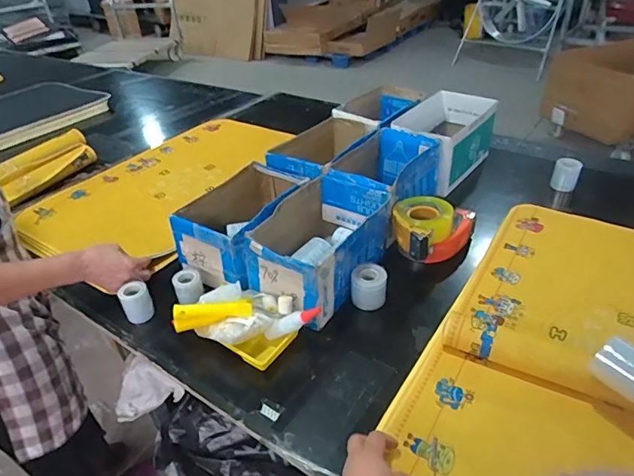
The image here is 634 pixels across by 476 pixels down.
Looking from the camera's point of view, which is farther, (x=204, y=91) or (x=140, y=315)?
(x=204, y=91)

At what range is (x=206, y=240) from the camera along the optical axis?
2.786 ft

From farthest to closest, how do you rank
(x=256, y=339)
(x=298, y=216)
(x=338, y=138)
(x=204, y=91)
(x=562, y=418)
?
(x=204, y=91)
(x=338, y=138)
(x=298, y=216)
(x=256, y=339)
(x=562, y=418)

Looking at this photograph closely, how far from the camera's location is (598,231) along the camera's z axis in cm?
98.4

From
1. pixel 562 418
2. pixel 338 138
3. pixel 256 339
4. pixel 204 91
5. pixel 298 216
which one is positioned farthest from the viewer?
pixel 204 91

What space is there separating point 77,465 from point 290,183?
95.1 cm

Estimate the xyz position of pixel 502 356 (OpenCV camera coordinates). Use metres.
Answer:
(0.293, 0.187, 0.702)

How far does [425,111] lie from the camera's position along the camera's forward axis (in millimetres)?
1387

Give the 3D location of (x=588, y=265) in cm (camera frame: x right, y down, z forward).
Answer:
(56.3, 5.7, 92.7)

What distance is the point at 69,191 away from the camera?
1.26 m

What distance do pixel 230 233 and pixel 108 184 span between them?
50.3 centimetres

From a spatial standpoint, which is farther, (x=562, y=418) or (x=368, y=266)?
(x=368, y=266)

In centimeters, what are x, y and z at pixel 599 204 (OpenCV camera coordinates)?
(76.1, -9.0, 120.9)

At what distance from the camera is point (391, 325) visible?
0.83 meters

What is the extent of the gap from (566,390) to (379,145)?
0.74m

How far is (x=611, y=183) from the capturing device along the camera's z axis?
3.930ft

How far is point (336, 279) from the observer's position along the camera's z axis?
0.81 metres

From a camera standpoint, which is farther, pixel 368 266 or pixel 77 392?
pixel 77 392

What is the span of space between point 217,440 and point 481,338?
826 millimetres

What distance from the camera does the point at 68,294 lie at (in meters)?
0.91

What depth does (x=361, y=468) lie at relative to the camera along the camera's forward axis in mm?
513

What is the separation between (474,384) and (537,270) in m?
0.35

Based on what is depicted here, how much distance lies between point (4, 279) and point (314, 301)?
49.8 centimetres
